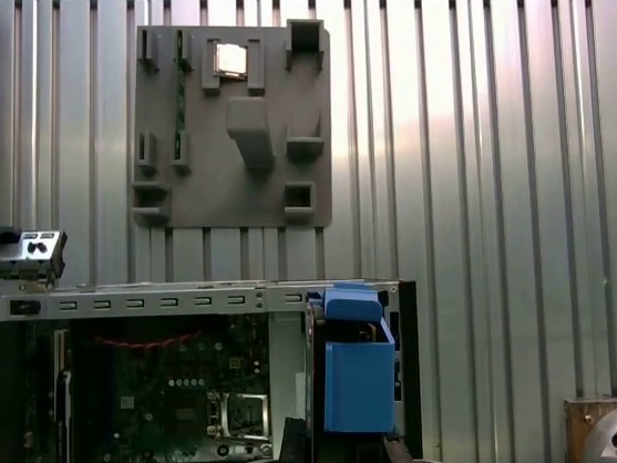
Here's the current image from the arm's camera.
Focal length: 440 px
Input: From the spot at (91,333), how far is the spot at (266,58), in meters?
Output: 0.33 meters
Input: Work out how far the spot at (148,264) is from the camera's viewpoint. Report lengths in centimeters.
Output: 46 centimeters
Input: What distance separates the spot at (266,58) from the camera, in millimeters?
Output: 475 millimeters
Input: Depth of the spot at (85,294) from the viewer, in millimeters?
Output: 287 millimeters
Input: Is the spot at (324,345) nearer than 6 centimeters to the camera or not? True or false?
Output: false
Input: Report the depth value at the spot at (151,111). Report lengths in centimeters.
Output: 46 centimeters
